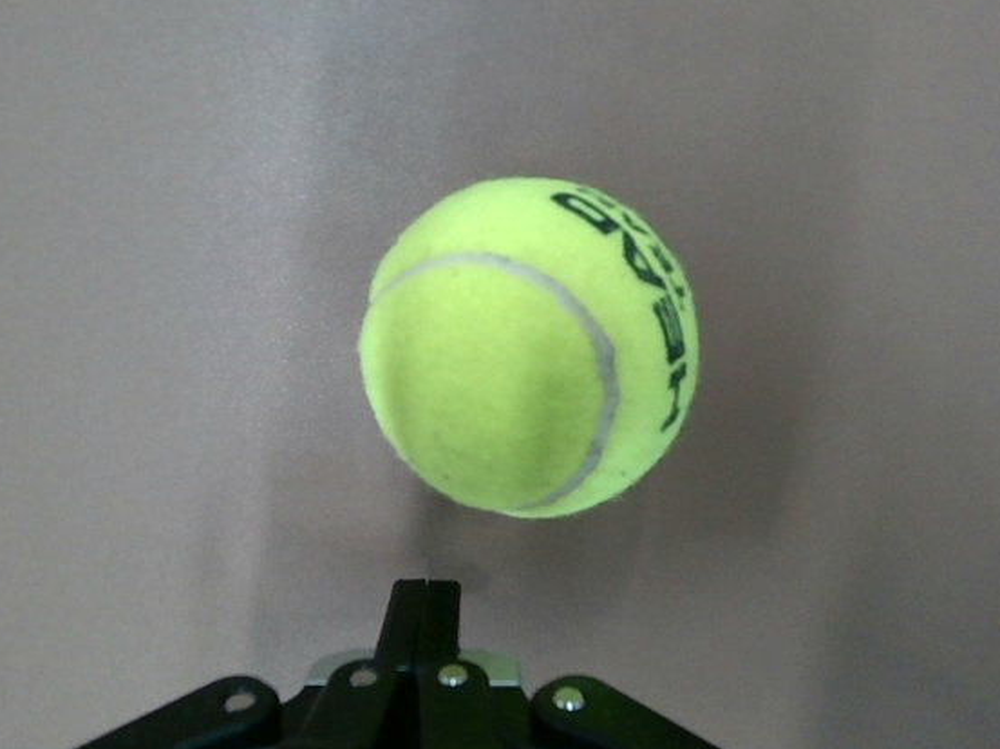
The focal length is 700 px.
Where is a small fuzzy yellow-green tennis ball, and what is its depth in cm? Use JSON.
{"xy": [528, 342], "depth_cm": 11.7}
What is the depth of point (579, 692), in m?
0.11
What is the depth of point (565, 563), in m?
0.17
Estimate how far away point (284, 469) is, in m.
0.17
